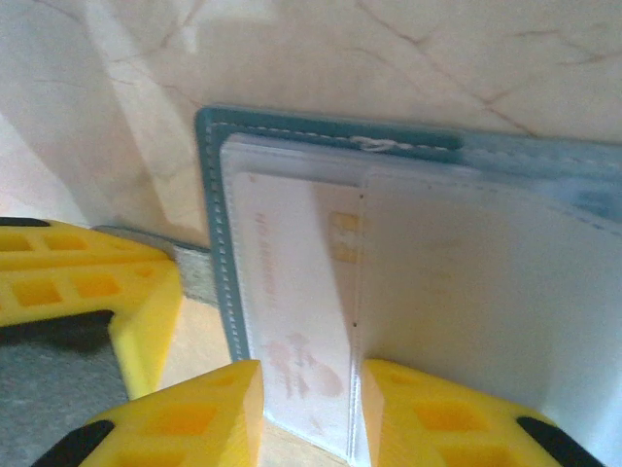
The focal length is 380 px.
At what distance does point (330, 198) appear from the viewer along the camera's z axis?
0.075 m

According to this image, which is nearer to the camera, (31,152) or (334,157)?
(334,157)

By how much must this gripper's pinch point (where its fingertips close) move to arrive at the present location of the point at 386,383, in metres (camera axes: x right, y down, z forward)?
(0.014, -0.006, -0.017)

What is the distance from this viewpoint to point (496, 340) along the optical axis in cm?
7.2

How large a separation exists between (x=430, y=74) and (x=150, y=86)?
0.066 meters

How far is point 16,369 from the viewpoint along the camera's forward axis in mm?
69

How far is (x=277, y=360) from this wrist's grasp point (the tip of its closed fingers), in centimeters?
1.8

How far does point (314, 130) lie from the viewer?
7.5 centimetres

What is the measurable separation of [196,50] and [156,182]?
4.1 centimetres

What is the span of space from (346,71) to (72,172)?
103 mm

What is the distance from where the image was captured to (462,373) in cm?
7.9

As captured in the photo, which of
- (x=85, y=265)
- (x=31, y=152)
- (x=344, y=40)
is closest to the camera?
(x=344, y=40)

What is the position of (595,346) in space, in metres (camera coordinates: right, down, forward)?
(0.049, 0.019, 0.064)

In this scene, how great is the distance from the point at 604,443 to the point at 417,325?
0.128 feet

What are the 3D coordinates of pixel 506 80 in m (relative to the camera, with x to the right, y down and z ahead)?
(0.031, -0.024, 0.058)

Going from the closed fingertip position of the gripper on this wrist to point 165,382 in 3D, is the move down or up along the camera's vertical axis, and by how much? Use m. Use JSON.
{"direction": "down", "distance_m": 0.031}

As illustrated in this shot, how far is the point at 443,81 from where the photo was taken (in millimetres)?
62

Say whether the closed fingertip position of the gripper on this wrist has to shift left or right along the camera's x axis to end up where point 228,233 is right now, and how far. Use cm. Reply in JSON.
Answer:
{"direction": "left", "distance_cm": 2.1}

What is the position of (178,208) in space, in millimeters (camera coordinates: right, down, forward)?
(-37, -7, 109)

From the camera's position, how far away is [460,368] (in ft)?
0.259

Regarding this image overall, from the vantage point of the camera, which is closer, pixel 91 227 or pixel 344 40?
pixel 344 40

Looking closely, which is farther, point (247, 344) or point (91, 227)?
point (91, 227)

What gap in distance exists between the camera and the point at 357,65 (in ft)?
0.222

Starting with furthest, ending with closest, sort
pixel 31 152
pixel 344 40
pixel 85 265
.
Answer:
pixel 31 152, pixel 85 265, pixel 344 40

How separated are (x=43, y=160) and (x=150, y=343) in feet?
0.269

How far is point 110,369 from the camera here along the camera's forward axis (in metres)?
0.085
